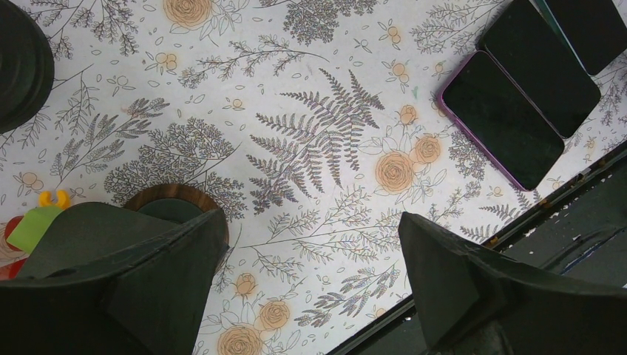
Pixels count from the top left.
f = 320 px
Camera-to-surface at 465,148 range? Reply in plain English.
From where the picture was taken, the surface at 465,148 is about 32.2 cm away.
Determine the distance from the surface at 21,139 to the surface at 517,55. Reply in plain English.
The surface at 21,139 and the surface at 517,55 sit about 45.3 cm from each other.
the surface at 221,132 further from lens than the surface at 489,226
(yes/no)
No.
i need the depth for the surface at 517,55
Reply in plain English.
The camera sees the surface at 517,55 at a depth of 31.9 cm.
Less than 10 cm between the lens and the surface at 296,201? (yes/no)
No.
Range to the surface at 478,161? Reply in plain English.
The surface at 478,161 has a depth from the camera of 32.5 cm.
